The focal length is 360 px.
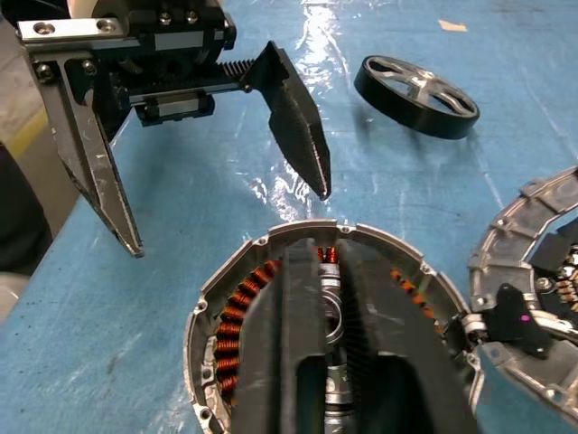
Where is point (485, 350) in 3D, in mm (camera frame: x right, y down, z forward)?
(62, 41, 109)

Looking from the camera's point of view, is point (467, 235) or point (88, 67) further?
point (467, 235)

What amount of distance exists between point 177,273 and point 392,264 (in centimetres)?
10.3

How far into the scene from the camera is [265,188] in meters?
0.22

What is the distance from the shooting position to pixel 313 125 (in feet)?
0.48

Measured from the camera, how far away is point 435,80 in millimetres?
244

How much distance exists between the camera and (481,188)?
0.22 meters

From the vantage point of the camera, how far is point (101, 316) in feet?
0.53

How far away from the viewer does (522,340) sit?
0.342ft

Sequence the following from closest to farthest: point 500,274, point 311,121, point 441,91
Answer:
point 500,274, point 311,121, point 441,91

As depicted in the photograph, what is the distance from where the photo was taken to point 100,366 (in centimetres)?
14.7

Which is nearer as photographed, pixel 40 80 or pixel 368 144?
pixel 40 80

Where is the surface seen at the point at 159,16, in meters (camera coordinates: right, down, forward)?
(-0.048, -0.076, 0.136)

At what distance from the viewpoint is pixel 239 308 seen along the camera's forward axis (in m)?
0.13

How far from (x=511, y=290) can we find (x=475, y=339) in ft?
0.06

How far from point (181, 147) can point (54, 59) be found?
0.411ft

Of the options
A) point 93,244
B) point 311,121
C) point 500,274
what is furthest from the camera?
point 93,244

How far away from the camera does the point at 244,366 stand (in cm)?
6.2

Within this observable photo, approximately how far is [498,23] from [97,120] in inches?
17.99

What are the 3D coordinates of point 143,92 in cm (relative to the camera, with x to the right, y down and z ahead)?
(-5.9, -5.2, 15.0)

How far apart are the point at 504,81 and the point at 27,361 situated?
1.287ft

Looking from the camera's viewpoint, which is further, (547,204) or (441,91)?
(441,91)

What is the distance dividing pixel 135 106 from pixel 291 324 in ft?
0.43
